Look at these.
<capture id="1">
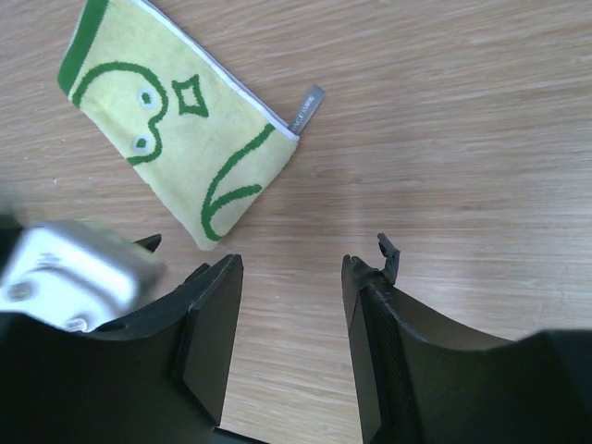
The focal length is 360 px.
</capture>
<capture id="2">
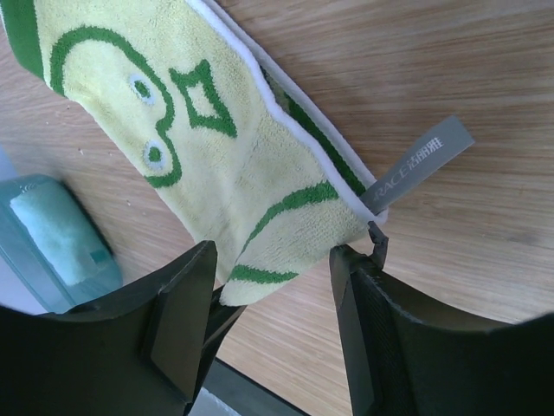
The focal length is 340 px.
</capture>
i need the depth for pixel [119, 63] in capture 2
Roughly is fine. Around 20 centimetres.
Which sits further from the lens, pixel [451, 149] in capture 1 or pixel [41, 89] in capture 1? Pixel [41, 89] in capture 1.
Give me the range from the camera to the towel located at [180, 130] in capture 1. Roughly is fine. Around 32 centimetres.
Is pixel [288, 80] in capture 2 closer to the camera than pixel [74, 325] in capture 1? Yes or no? No.
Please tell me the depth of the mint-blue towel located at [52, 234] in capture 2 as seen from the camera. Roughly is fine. Around 41 centimetres.
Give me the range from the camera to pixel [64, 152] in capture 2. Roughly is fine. Around 38 centimetres.
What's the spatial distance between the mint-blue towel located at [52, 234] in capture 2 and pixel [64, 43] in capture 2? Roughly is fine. Around 27 centimetres.
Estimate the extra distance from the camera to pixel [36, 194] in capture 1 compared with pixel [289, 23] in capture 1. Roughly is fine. Around 17 centimetres.
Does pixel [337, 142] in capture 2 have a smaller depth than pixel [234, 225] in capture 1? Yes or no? Yes.
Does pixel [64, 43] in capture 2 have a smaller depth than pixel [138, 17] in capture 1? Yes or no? Yes.
